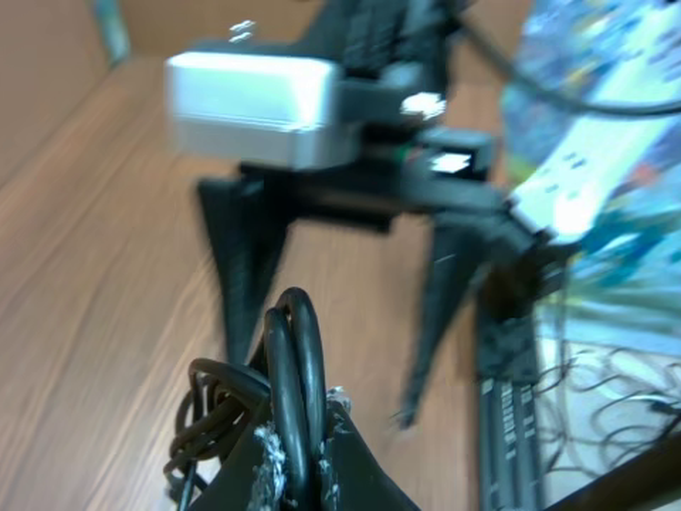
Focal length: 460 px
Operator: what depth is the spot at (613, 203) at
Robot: 113.8 cm from the camera.
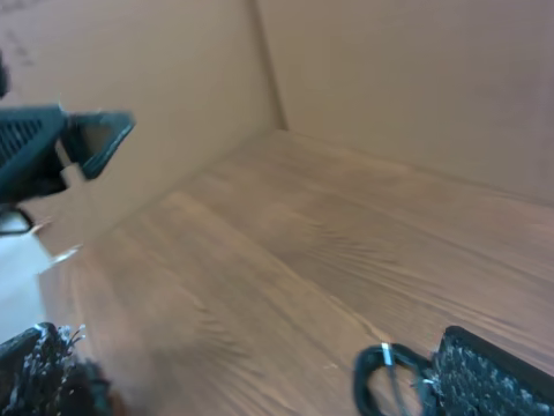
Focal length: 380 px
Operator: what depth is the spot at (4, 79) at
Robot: 30.0 cm from the camera.
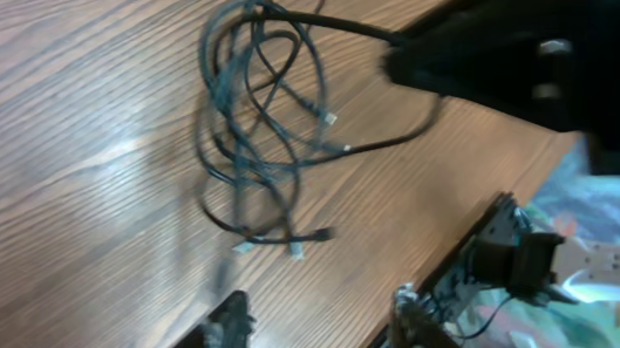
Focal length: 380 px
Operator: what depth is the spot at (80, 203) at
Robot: 34.7 cm from the camera.
